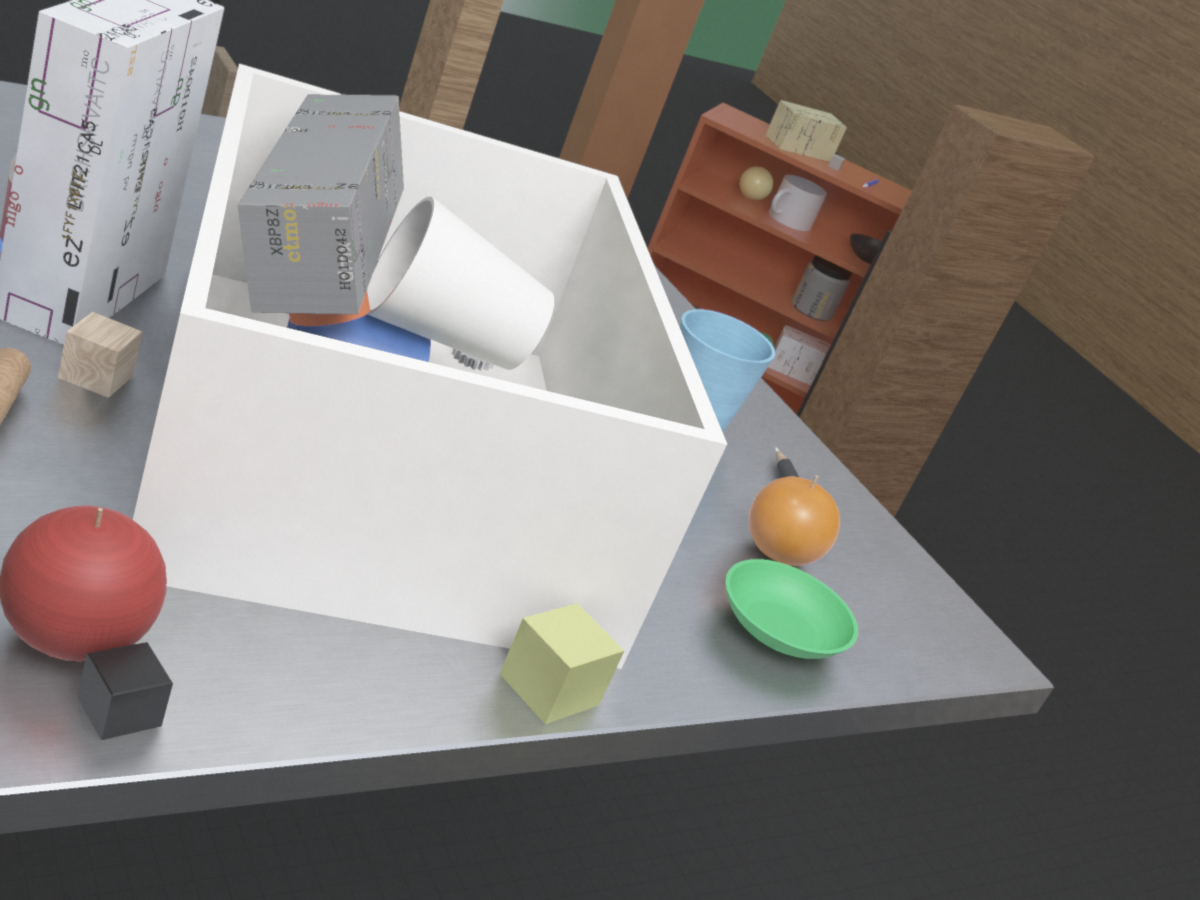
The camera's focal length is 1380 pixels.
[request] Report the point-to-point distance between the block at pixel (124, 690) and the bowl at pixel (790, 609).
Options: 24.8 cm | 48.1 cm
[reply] 48.1 cm
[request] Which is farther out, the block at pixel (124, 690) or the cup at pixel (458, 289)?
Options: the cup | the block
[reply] the cup
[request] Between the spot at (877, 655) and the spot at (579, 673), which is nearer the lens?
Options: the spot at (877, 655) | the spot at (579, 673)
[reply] the spot at (579, 673)
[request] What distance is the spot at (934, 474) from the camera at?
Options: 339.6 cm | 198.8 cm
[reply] 339.6 cm
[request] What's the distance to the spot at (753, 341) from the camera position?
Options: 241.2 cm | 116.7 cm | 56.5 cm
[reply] 116.7 cm
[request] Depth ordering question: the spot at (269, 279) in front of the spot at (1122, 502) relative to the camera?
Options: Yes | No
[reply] Yes
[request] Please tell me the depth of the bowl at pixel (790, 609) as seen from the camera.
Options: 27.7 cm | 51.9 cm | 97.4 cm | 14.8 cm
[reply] 97.4 cm
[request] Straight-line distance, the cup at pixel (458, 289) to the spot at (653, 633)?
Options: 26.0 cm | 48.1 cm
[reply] 26.0 cm
